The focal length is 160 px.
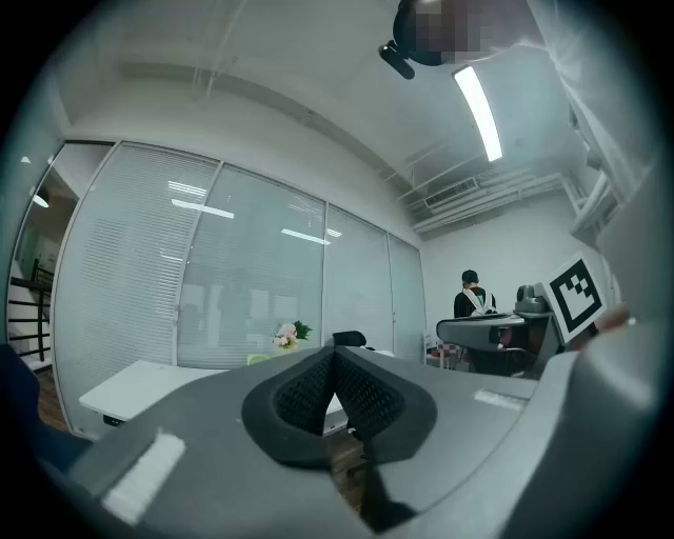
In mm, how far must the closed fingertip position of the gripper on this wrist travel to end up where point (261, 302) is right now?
1122

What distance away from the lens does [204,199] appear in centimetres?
92.2

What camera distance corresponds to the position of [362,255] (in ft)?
6.144

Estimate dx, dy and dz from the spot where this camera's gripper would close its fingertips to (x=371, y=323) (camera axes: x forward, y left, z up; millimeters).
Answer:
(1610, -375, -569)

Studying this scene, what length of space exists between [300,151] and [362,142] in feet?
3.213

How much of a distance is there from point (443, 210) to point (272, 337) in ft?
10.743

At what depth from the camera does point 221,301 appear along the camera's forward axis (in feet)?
2.954

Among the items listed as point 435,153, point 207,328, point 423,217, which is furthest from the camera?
point 423,217

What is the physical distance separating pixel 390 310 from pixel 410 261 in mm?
1111

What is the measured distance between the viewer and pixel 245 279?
1030mm

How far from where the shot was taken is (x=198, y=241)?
0.868m

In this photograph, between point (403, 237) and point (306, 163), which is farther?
point (403, 237)

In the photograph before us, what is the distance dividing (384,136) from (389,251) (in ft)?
5.592

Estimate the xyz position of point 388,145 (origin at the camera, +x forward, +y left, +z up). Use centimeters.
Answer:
(197.6, -76.2, 185.4)

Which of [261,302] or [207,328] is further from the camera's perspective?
[261,302]

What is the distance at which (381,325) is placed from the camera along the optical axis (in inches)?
71.92

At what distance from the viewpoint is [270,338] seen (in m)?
1.042

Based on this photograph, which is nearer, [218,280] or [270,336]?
[218,280]

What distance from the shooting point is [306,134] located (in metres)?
1.725

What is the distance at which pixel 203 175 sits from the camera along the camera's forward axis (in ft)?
3.054

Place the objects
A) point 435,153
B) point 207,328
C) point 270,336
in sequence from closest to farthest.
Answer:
point 207,328
point 270,336
point 435,153

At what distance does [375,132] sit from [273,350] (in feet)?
9.214

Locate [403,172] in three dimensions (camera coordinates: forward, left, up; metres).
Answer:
(2.417, -1.167, 1.702)

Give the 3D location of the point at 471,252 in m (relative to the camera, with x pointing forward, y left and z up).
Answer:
(2.449, -2.505, 0.314)

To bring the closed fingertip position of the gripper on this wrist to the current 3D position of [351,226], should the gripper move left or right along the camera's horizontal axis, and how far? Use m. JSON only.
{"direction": "right", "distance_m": 0.157}

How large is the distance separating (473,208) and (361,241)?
2175 mm

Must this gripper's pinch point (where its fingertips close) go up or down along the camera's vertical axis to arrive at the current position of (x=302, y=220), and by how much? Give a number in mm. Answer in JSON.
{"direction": "up", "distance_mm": 508}
